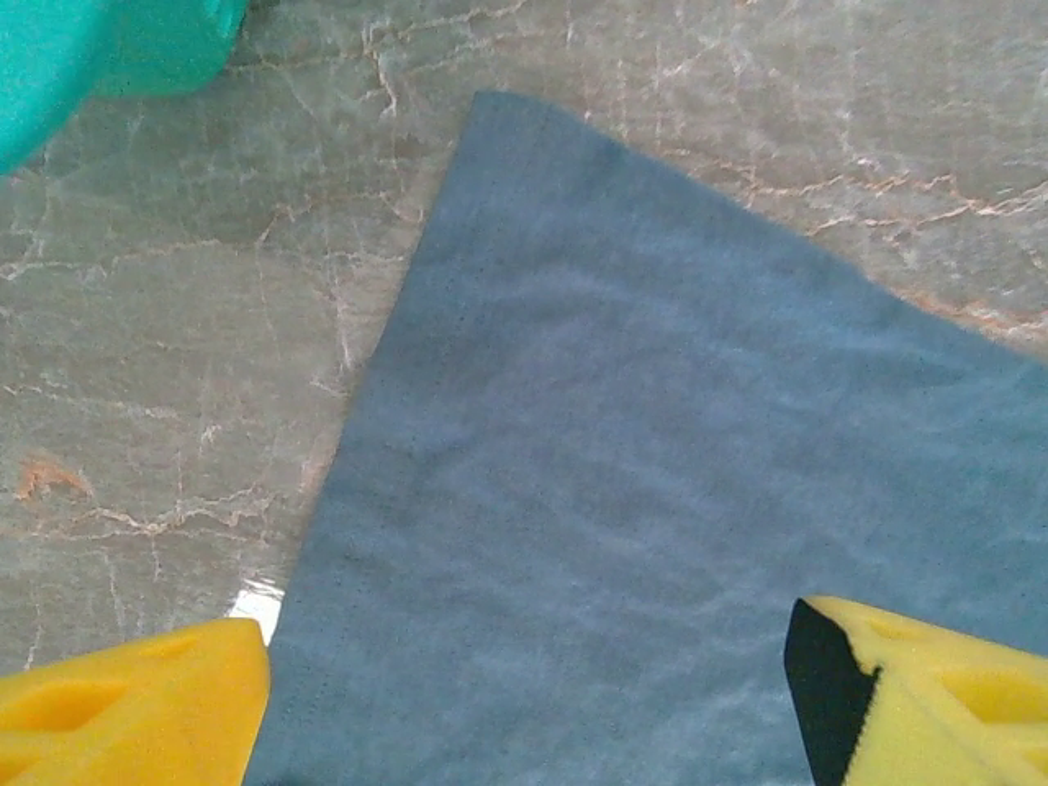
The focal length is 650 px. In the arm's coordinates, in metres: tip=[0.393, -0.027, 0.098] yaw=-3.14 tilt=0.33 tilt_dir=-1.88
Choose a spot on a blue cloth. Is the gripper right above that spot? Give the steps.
Blue cloth: pixel (645, 421)
Spot straight below the gripper: (496, 477)
Error right in the image ≈ 0.042 m
Error up in the image ≈ 0.014 m
Image right, in the arm's axes = (cos(yaw), sin(yaw)) = (cos(-3.14), sin(-3.14)) = (-1.000, -0.002)
Image up, in the arm's axes = (-sin(yaw), cos(yaw)) = (0.002, -1.000)
Move = error right × image right + error up × image up = 0.042 × (-1.000, -0.002) + 0.014 × (0.002, -1.000) = (-0.042, -0.014) m
Target = tip + move = (0.393, -0.027) + (-0.042, -0.014) = (0.351, -0.041) m
Distance to move = √((-0.042)² + (-0.014)²) = 0.044 m
Lined up (within 0.02 m)? 0.044 ≥ 0.02, so no
